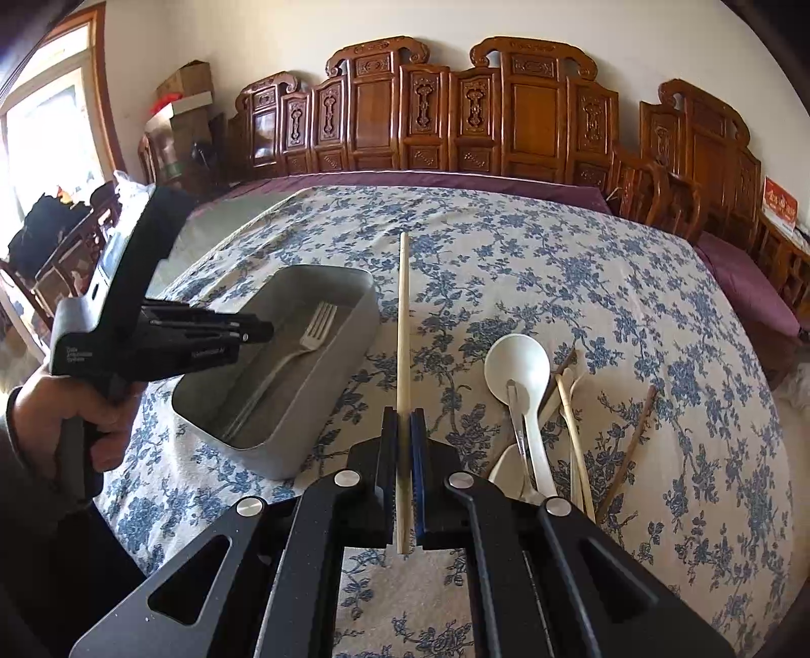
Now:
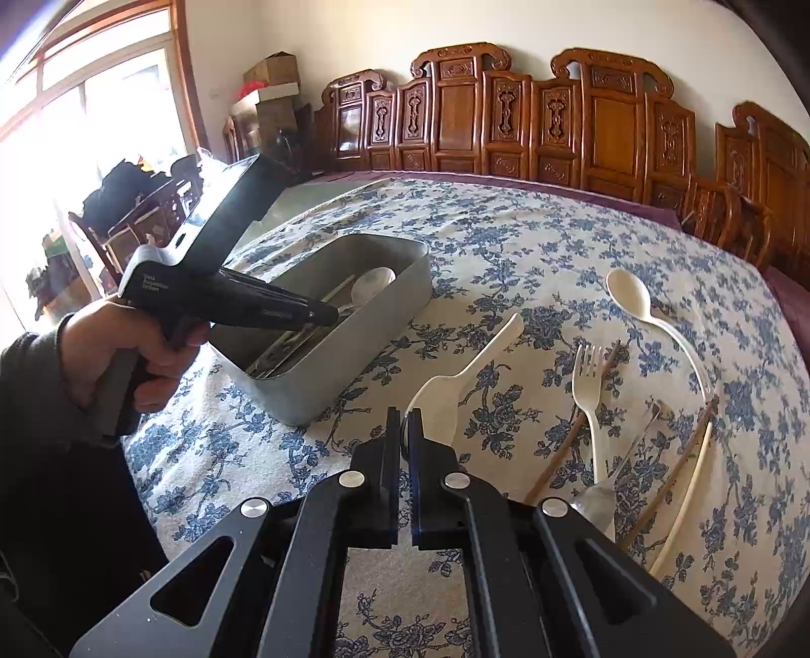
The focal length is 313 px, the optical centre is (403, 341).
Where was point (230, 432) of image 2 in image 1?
[218, 496]
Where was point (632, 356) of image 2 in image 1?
[579, 355]
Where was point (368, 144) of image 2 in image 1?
[283, 149]
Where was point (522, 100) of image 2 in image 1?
[440, 92]
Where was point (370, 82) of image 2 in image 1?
[284, 85]
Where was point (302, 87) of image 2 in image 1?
[216, 95]
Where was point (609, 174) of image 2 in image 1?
[530, 158]
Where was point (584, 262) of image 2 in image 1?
[521, 264]
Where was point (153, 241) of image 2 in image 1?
[79, 279]
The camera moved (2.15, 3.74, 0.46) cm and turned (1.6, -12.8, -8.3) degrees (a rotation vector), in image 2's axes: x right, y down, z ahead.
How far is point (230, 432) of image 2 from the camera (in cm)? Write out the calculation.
Match in image 1: (218, 496)
Lens distortion: too large to triangulate
Depth by eye ≈ 22.0 cm
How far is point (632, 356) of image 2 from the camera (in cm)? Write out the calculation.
Match in image 1: (579, 355)
Lens distortion: too large to triangulate
Depth by eye ≈ 22.3 cm
